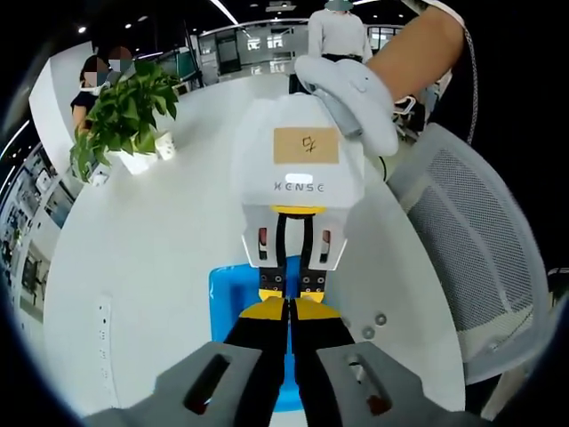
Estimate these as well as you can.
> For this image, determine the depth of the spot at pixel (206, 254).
around 26.5cm
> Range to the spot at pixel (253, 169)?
around 7.2cm
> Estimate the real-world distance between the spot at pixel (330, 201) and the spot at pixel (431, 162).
around 31.8cm
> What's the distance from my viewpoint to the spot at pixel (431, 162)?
around 25.8cm
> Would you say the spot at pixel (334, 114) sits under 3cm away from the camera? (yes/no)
no
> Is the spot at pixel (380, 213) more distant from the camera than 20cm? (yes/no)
yes
